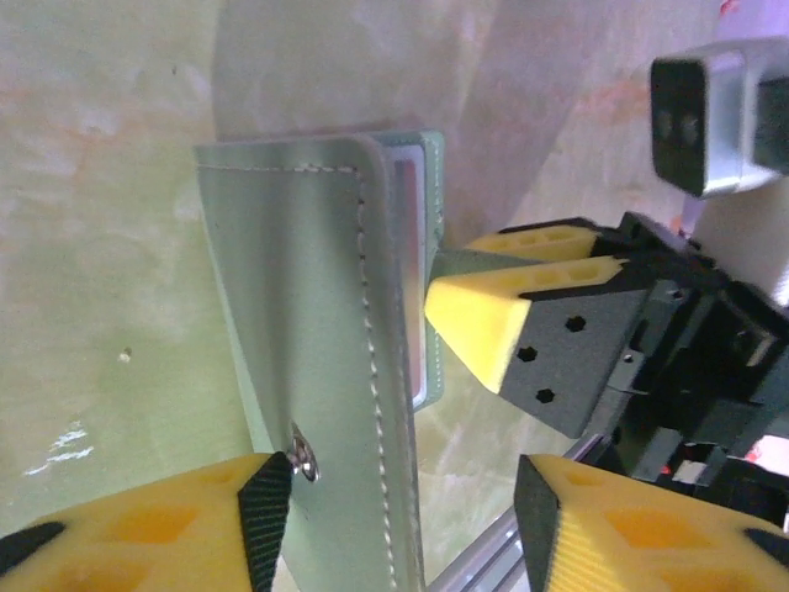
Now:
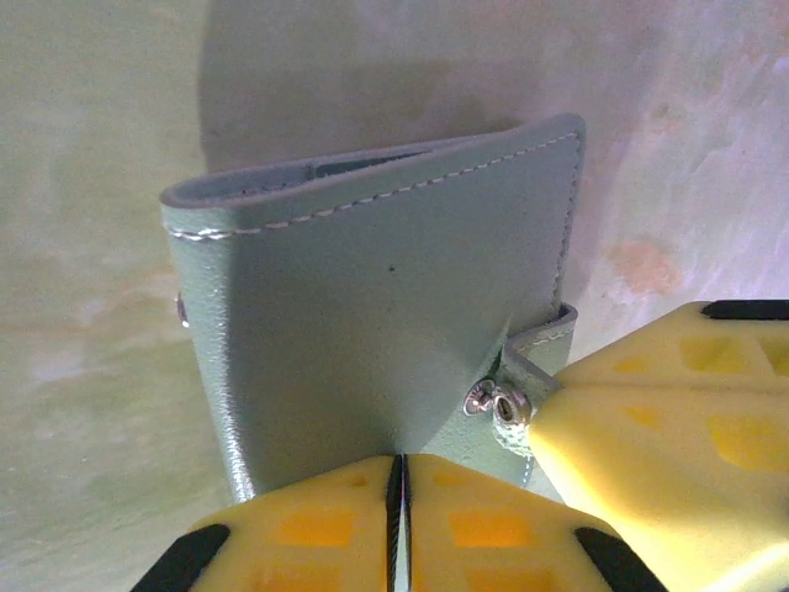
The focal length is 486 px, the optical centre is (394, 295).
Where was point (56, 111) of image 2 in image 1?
[265, 55]
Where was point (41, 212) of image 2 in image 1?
[254, 99]
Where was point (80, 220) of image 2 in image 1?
[267, 107]
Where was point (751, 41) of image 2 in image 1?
[557, 89]
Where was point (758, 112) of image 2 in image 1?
[573, 136]
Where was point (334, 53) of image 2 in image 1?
[363, 52]
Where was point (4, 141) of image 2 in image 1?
[248, 64]
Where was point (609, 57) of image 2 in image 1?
[483, 81]
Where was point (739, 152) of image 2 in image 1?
[568, 159]
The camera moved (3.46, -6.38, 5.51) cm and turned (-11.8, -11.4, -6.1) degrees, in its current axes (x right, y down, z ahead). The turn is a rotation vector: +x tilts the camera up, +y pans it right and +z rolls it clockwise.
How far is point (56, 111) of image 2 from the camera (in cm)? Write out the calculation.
Same point in image 1: (265, 55)
Lens distortion: small
Without the rotation = (265, 55) rotated by (11.8, 11.4, 6.1) degrees = (388, -85)
Disparity in x = 388 - 56 = 332 px
Pixels from centre = 388 - 394 = -6 px
Depth = (focal length * move right - pixels from centre * move ahead) / disparity = (486 * 3.46 - (-6) * 5.51) / 332 = (1681.56 - (-33.06)) / 332 = 1714.62 / 332 = 5.2 cm
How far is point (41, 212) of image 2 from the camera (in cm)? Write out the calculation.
Same point in image 1: (254, 99)
Lens distortion: small
Without the rotation = (254, 99) rotated by (11.8, 11.4, 6.1) degrees = (373, -31)
Disparity in x = 373 - 41 = 332 px
Pixels from centre = 373 - 394 = -21 px
Depth = (focal length * move right - pixels from centre * move ahead) / disparity = (486 * 3.46 - (-21) * 5.51) / 332 = (1681.56 - (-115.71)) / 332 = 1797.27 / 332 = 5.4 cm
